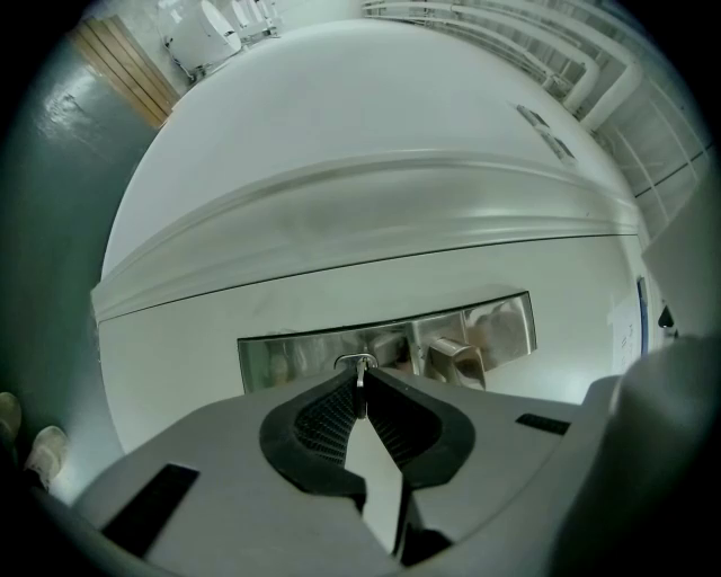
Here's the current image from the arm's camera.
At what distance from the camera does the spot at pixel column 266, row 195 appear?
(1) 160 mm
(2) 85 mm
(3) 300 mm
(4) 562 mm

1

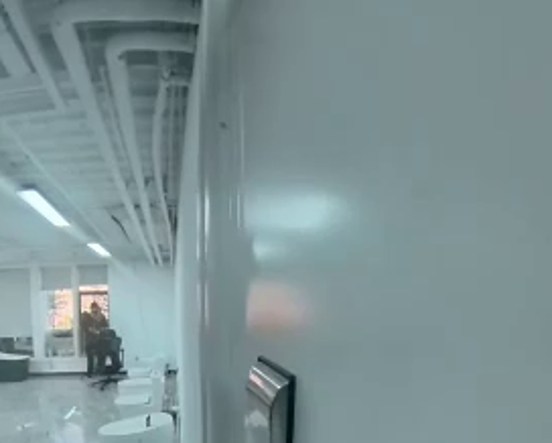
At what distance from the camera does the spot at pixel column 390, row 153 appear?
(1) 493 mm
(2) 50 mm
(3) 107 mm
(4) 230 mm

3

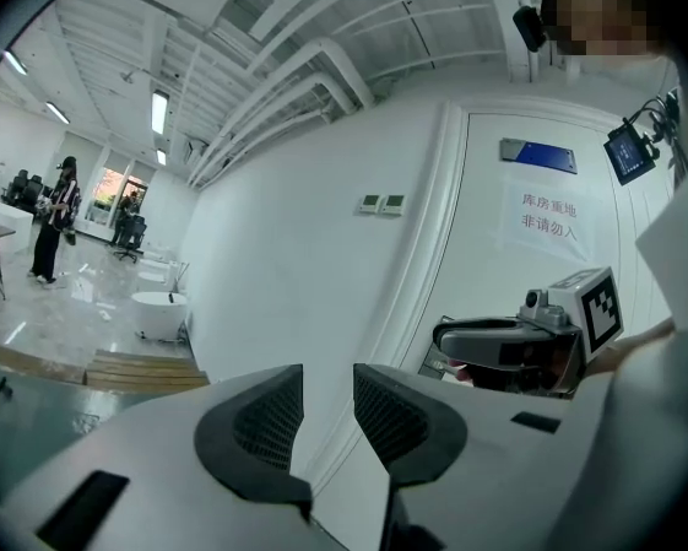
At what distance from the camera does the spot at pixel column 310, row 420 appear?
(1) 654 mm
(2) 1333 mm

1

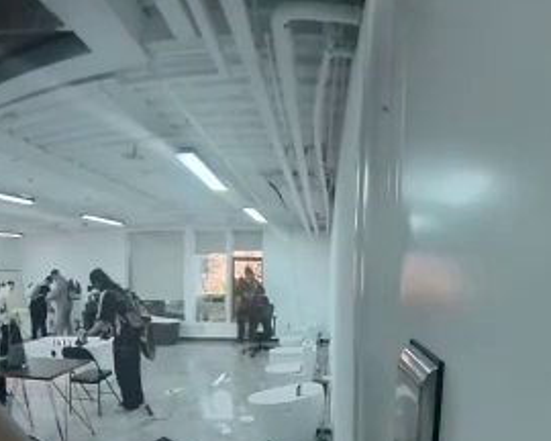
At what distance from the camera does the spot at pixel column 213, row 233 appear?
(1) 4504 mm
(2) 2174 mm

1

